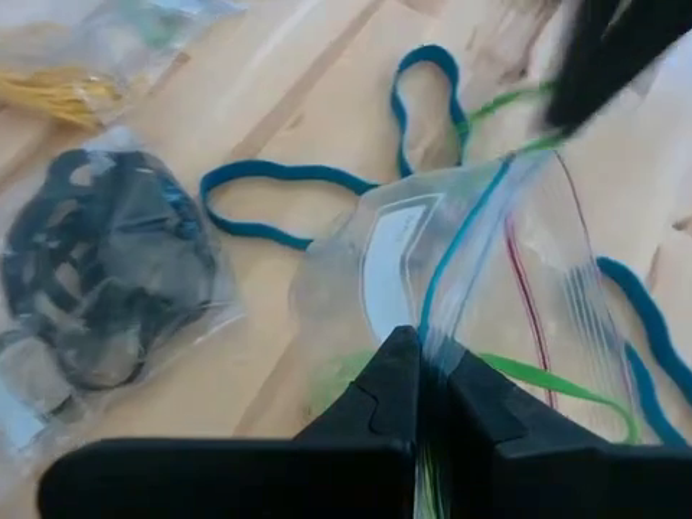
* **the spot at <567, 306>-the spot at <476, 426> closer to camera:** spot at <476, 426>
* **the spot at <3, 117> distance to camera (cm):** 32
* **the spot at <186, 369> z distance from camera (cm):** 26
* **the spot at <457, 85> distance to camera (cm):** 35
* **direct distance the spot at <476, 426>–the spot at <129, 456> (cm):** 4
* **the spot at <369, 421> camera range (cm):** 6
